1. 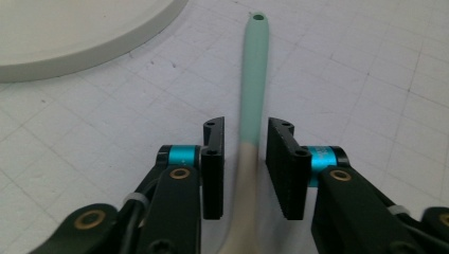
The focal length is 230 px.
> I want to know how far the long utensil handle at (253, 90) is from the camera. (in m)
0.126
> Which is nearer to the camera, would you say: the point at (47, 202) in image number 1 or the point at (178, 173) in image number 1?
point at (178, 173) in image number 1
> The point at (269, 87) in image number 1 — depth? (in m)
0.131
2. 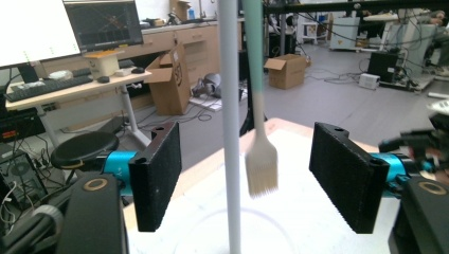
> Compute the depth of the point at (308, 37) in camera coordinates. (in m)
5.837
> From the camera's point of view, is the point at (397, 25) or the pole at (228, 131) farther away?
point at (397, 25)
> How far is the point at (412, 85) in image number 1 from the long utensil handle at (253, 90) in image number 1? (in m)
0.095
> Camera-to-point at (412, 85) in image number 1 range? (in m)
0.133
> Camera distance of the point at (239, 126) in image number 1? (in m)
0.116
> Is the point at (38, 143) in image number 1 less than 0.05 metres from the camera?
no
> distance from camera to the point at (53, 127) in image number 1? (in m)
0.114
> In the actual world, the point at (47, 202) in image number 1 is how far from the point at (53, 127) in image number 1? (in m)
0.039
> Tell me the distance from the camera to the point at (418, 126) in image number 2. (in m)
2.025
